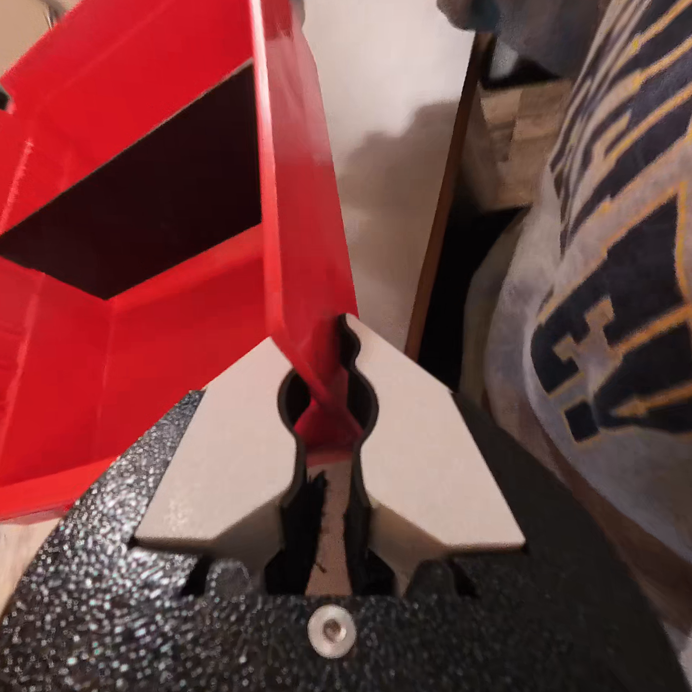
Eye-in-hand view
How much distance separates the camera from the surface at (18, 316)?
approx. 22.6 cm
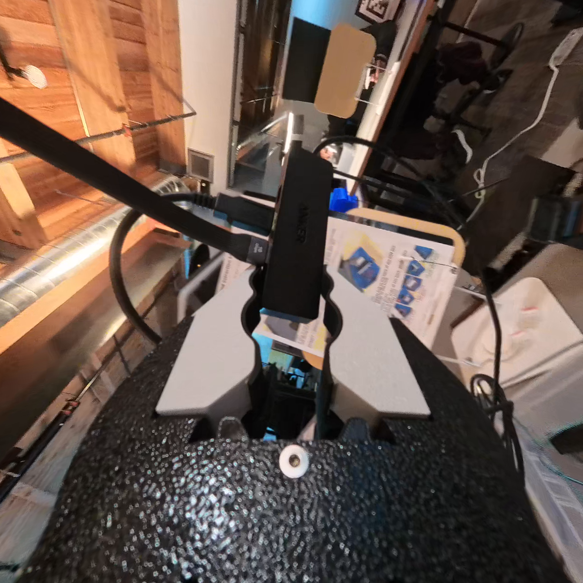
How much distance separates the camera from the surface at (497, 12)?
approx. 209.8 cm
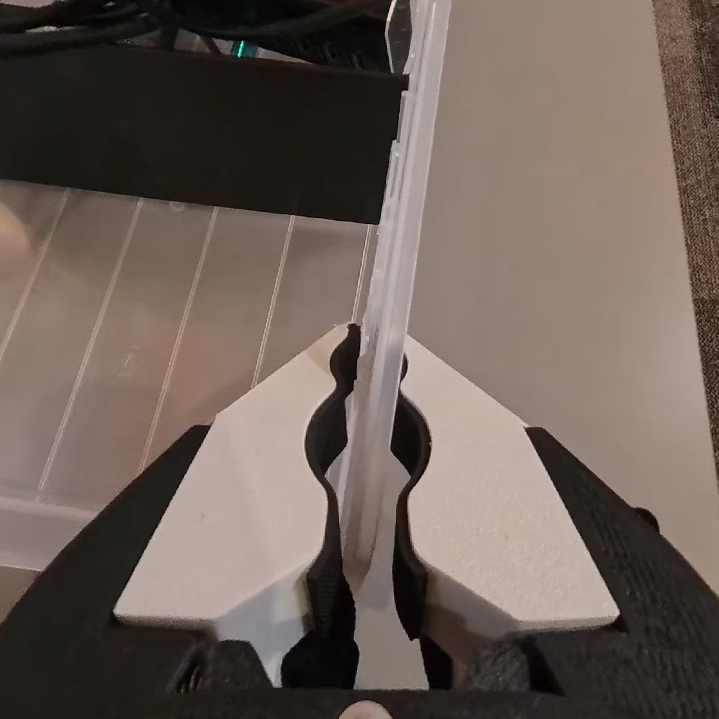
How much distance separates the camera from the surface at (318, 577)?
approx. 7.0 cm
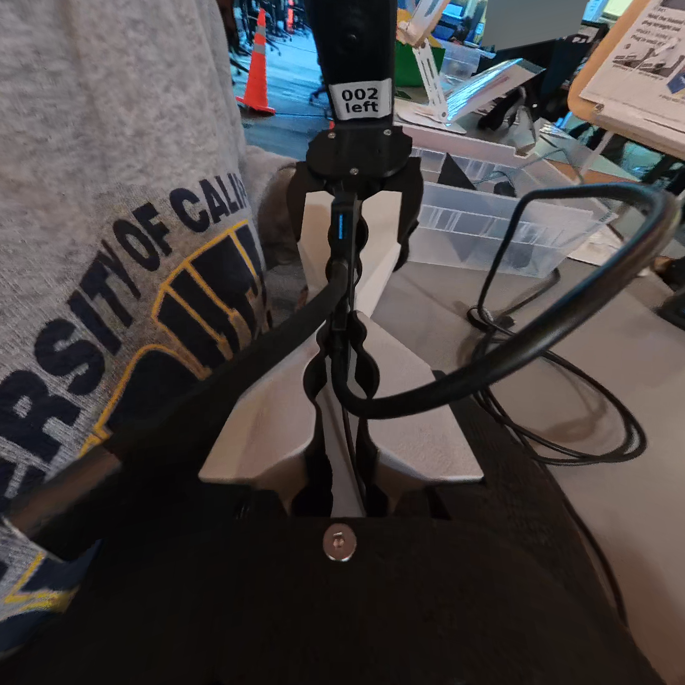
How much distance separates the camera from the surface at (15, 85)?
approx. 6.6 cm
